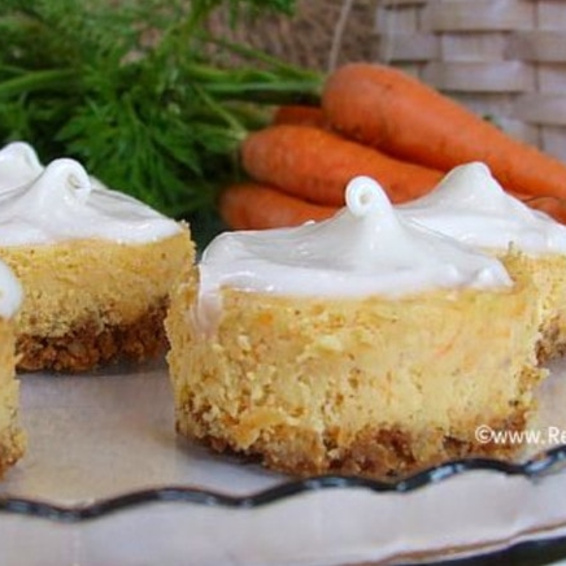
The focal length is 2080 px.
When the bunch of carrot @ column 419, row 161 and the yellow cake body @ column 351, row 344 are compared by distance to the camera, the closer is the yellow cake body.
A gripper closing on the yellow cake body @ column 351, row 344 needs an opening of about 0.059 m.
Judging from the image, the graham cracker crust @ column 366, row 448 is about 0.054 m long.
